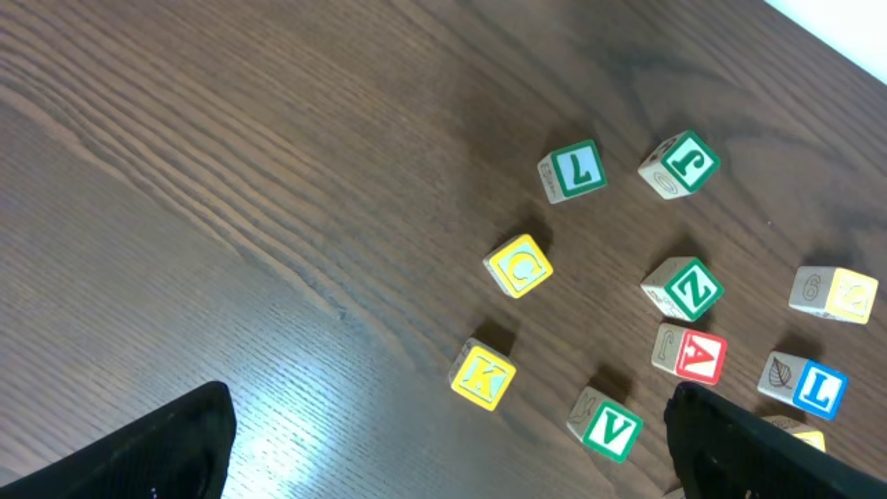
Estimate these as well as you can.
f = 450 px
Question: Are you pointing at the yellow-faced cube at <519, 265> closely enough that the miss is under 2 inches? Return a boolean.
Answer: False

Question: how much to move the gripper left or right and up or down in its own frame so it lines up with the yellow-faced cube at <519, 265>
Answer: 44 millimeters right, 57 millimeters down.

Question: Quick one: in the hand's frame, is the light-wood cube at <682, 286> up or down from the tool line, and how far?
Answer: 72 millimeters down.

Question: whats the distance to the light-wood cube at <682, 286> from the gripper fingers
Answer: About 239 millimeters.

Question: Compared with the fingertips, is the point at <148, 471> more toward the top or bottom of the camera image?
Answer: Bottom.

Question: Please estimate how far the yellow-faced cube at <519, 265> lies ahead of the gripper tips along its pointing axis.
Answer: About 172 millimeters.

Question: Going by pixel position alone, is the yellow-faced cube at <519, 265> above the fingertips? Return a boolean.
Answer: True.

